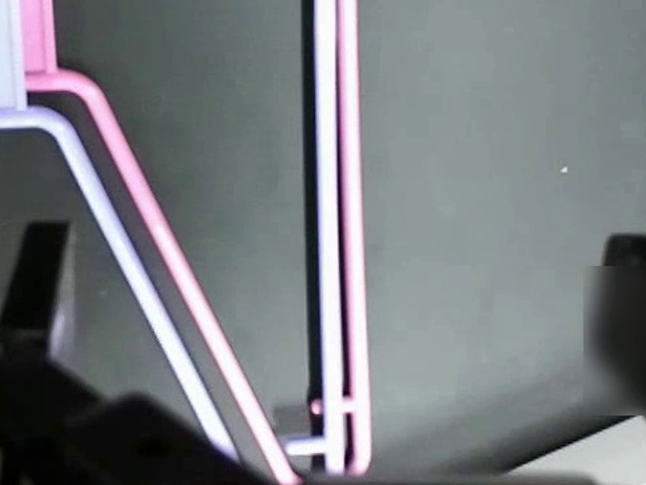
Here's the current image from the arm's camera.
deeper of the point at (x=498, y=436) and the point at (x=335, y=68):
the point at (x=498, y=436)
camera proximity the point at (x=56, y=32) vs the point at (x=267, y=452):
the point at (x=56, y=32)
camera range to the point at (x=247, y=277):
363 mm
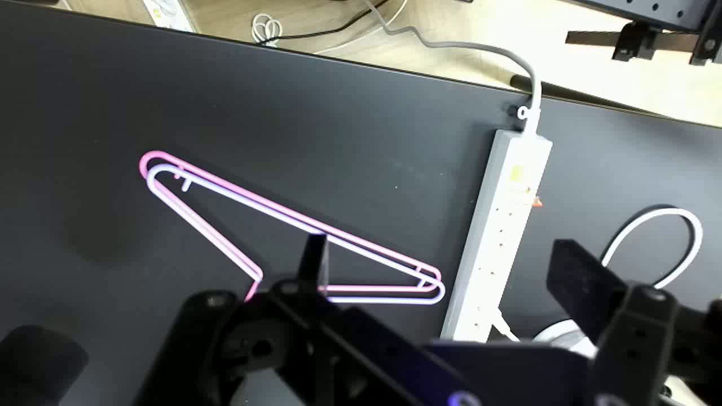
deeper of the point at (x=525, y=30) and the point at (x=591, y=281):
the point at (x=525, y=30)
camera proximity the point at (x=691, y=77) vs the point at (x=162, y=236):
the point at (x=162, y=236)
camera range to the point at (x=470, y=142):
475 mm
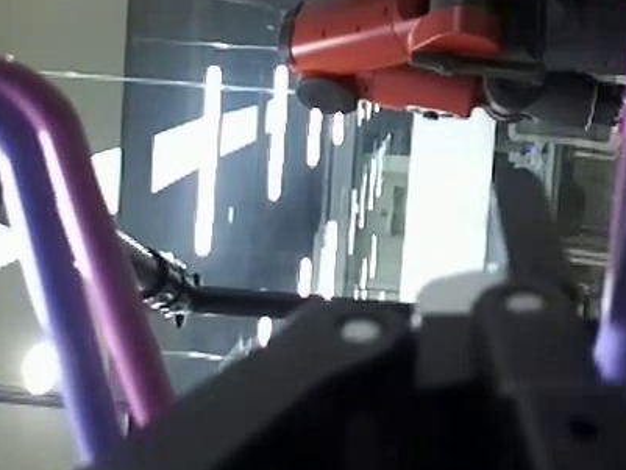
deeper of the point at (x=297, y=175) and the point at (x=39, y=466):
the point at (x=297, y=175)
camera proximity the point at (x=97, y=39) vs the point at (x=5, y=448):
the point at (x=5, y=448)
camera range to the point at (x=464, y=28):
2042 mm
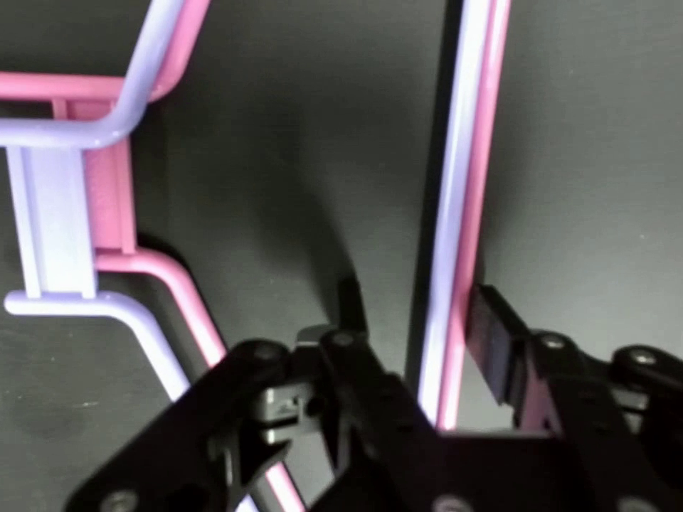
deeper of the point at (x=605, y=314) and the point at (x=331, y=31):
the point at (x=605, y=314)
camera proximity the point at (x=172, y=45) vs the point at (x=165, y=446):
the point at (x=165, y=446)
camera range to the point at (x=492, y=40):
145 mm
